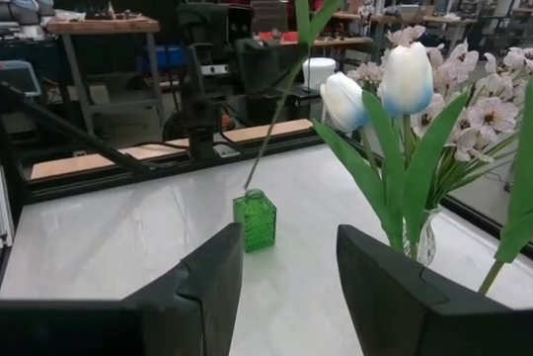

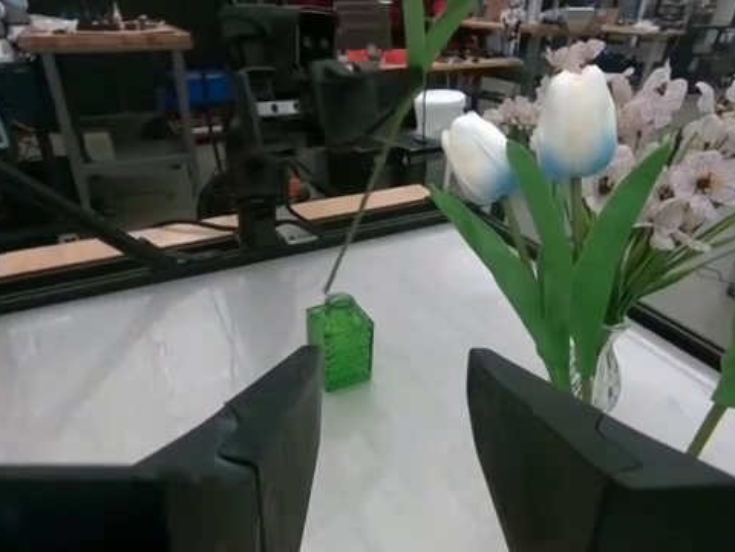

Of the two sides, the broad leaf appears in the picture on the right.
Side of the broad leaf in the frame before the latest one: right.
